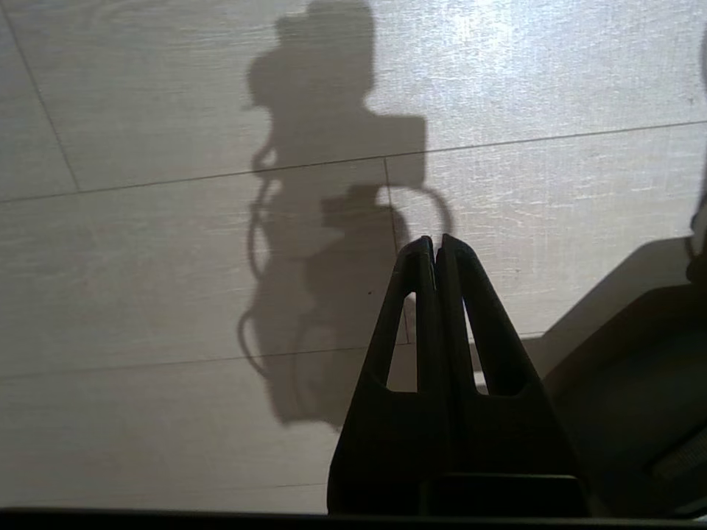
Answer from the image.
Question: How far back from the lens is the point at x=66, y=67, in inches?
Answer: 16.1 inches.

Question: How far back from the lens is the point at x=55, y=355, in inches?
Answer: Depth: 21.4 inches.

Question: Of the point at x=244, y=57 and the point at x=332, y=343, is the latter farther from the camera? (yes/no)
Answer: Yes.

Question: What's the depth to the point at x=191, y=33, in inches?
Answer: It's about 15.2 inches away.

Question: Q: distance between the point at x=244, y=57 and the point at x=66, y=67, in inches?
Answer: Just about 5.8 inches.

